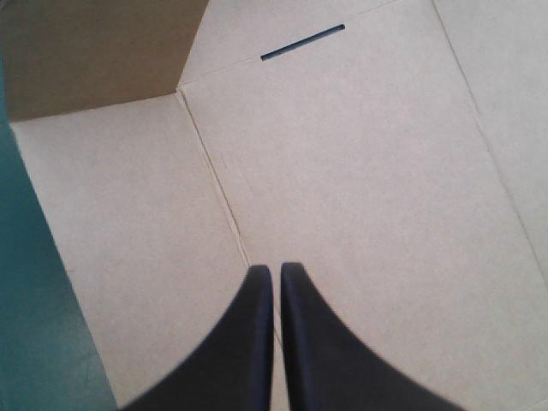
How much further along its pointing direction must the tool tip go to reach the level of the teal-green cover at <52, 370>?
0.117 m
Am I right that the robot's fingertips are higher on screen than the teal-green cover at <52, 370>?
yes
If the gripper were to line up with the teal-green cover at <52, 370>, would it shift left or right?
left
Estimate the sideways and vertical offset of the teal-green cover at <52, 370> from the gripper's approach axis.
0.142 m to the left and 0.139 m down
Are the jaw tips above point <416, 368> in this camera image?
yes
